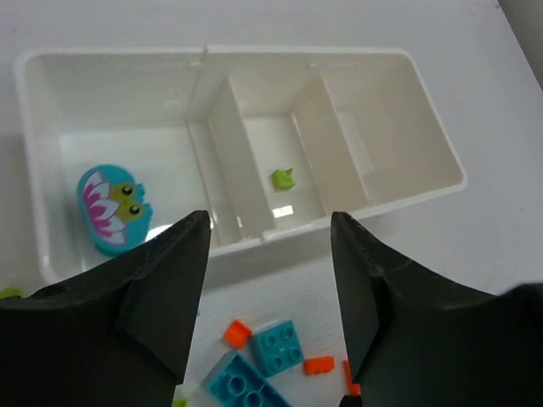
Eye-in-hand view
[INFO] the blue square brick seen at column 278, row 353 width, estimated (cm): 3.4
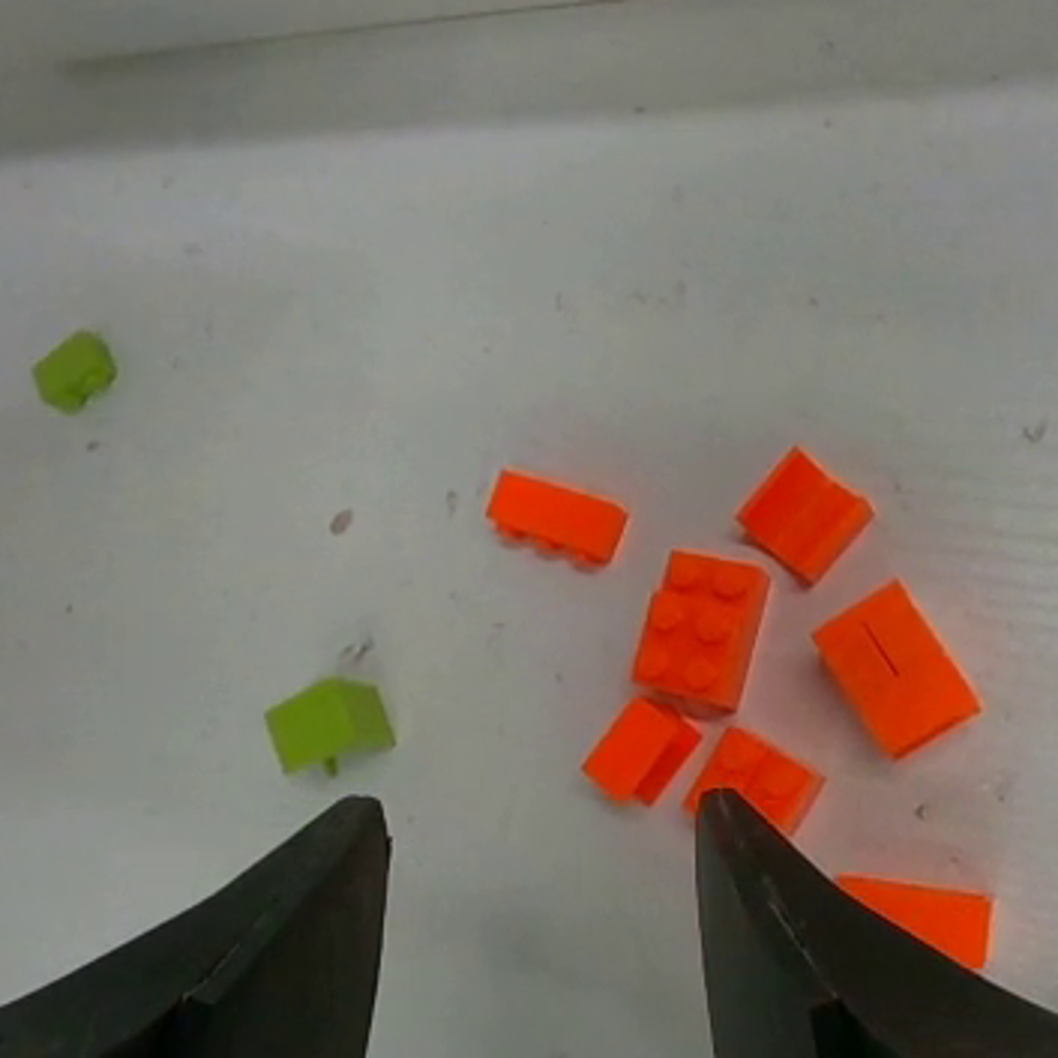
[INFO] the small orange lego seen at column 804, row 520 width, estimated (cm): 1.7
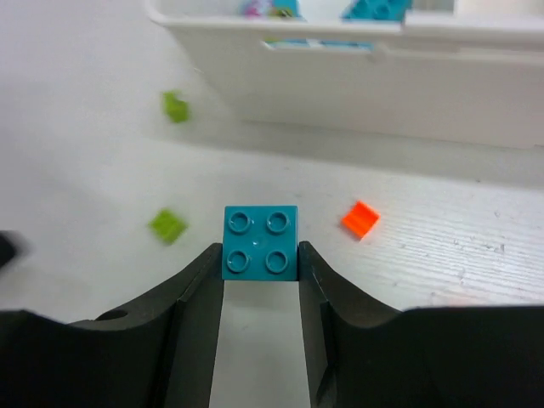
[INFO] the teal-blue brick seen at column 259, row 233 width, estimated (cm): 3.1
